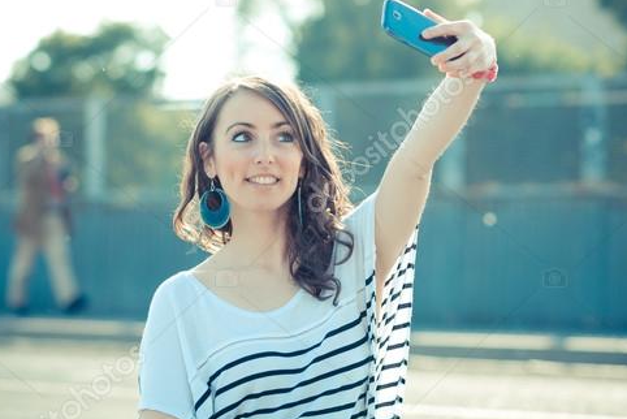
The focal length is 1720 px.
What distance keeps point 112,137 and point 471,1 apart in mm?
54435

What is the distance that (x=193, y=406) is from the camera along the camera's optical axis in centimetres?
369

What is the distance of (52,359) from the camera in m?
14.8

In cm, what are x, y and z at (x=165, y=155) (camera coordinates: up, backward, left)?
(59, -1873, 161)

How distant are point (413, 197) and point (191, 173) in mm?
527

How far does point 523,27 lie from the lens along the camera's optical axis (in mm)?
69468

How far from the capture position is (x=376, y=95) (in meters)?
17.4

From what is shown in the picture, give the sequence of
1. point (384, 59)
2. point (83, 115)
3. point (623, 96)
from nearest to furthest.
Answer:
1. point (623, 96)
2. point (83, 115)
3. point (384, 59)

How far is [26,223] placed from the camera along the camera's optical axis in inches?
729

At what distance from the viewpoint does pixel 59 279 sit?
1853 centimetres

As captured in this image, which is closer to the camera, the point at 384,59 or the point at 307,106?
the point at 307,106

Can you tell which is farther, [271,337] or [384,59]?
[384,59]

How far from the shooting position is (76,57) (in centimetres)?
7423

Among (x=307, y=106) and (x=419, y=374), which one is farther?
(x=419, y=374)

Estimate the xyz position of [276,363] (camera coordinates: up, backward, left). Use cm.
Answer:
(-33, -369, 8)

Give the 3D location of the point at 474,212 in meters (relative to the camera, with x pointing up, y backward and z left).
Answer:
(-0.03, -17.21, -1.61)

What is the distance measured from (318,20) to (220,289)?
63.0 metres

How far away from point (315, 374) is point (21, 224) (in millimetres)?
15149

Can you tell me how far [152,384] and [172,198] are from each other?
15072mm

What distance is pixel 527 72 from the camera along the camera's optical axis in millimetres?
60627

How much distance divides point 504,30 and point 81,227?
4599 centimetres

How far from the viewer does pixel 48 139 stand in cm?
1850

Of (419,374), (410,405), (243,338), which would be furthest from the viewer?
(419,374)
